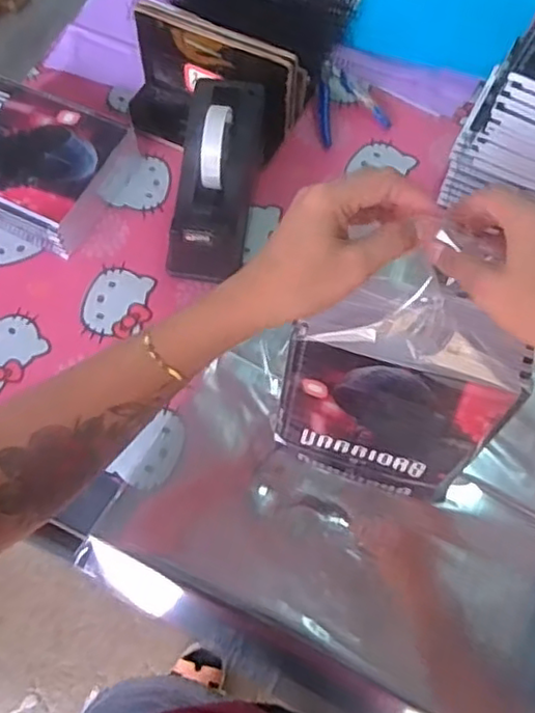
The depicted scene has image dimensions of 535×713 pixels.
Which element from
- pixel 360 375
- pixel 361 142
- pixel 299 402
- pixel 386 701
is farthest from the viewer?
pixel 361 142

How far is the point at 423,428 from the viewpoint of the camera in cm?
53.5

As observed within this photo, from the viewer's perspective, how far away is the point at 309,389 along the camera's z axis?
528 millimetres

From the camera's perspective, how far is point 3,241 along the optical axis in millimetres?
729

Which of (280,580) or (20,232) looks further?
(20,232)

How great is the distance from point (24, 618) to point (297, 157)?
1.18m

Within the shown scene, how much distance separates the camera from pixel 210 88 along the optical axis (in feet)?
2.29

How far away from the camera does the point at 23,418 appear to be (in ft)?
1.32

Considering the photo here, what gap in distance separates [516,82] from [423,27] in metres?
0.36

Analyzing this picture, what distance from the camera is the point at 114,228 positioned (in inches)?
29.05

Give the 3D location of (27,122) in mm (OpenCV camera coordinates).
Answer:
(-277, -270, 719)

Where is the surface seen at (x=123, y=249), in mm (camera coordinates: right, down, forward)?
(-163, -122, 726)

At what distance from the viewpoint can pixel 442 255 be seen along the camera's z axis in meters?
0.43

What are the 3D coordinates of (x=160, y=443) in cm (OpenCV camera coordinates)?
(-10.4, 7.9, 64.0)

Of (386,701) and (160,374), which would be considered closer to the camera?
(160,374)

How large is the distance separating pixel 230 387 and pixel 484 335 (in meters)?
0.28

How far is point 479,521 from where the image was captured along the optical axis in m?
0.65

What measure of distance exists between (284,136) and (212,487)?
41.9cm

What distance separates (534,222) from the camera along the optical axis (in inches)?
15.46

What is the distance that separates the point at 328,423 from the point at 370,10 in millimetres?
595

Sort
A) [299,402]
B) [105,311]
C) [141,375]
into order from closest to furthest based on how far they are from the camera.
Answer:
[141,375]
[299,402]
[105,311]

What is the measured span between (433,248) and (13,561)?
52.57 inches

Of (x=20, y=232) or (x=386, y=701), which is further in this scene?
(x=20, y=232)
